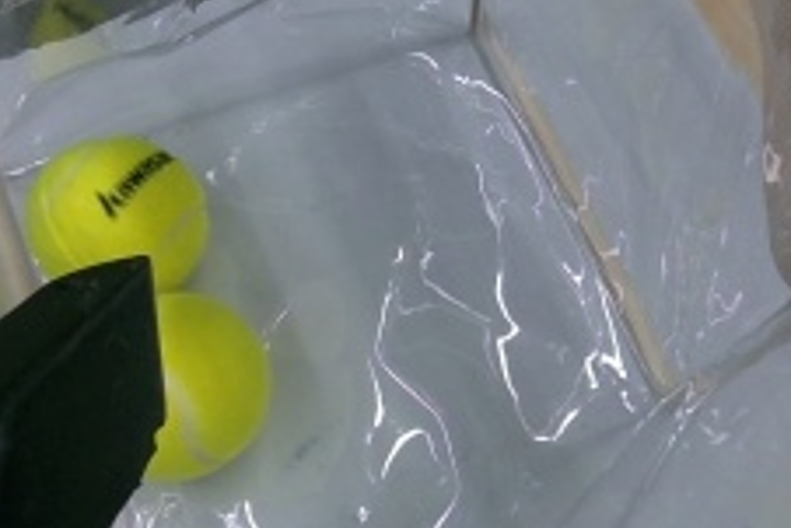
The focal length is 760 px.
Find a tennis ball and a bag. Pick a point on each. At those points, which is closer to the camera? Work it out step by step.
Tennis ball: pixel (113, 201), depth ≈ 27.2 cm
Bag: pixel (512, 54), depth ≈ 38.0 cm
Comparison: 27.2 < 38.0
Closer to the camera: tennis ball
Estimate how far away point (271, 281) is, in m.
0.329
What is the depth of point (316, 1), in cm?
38.3
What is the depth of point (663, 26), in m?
0.394
